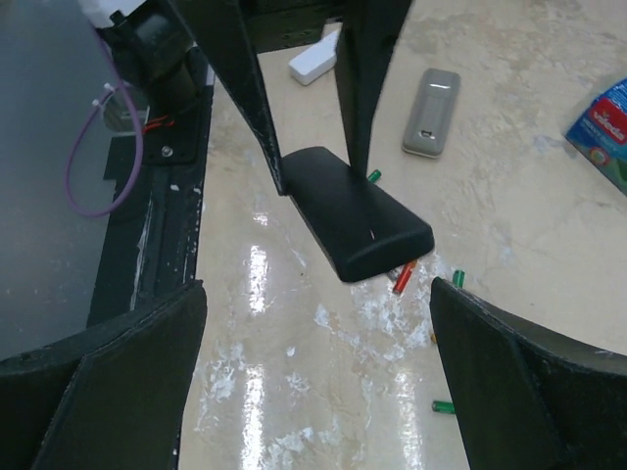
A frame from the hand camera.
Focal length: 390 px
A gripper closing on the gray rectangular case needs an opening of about 4.8 centimeters.
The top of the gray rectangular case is 2.1 centimeters above the table.
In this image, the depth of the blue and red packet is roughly 42.4 centimeters.
